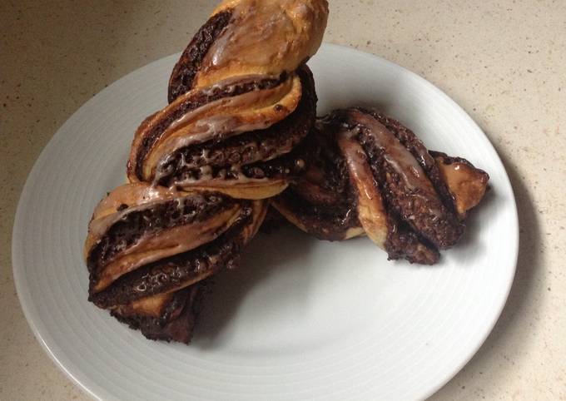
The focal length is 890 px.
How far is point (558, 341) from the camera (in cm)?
43.4
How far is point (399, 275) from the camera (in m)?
0.437
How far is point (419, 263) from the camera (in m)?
0.431
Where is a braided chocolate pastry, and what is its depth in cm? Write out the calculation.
Position in the image: (381, 188)
Edge pixels: (308, 170), (471, 208)
Apparent span = √((471 - 308)² + (208 - 170)²) = 167 px
True span ≈ 8.0 cm
Depth = focal length × true span / apparent span = 890 × 8.0 / 167 = 42.6 cm
